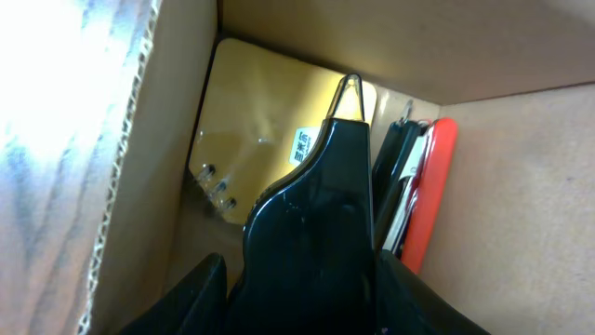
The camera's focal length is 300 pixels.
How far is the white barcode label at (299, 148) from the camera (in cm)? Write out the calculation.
True span ≈ 1.8 cm
Endpoints: (293, 164), (309, 127)
Span in pixels = sqrt((309 - 293)^2 + (164 - 127)^2) = 40 px
Distance from the camera = focal length * true span / span in pixels = 300 * 1.8 / 40 = 13.5 cm
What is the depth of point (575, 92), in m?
0.092
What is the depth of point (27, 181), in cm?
12.7
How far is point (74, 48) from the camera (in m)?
0.127
